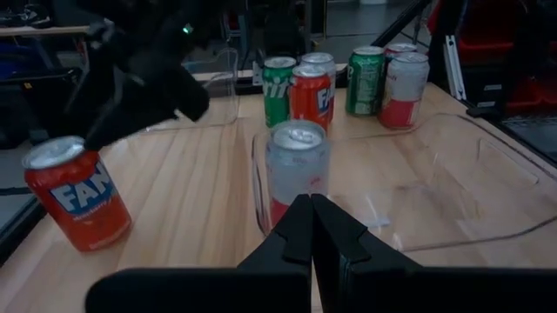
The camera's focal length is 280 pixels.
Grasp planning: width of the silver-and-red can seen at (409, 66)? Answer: About 6.4 centimeters.
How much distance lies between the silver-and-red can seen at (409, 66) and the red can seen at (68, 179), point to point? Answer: About 48.4 centimeters.
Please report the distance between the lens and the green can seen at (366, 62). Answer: About 50.0 centimeters.
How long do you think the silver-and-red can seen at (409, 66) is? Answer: About 13.0 centimeters.
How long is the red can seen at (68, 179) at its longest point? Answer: About 13.0 centimeters.
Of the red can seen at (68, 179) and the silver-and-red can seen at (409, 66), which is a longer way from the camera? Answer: The silver-and-red can.
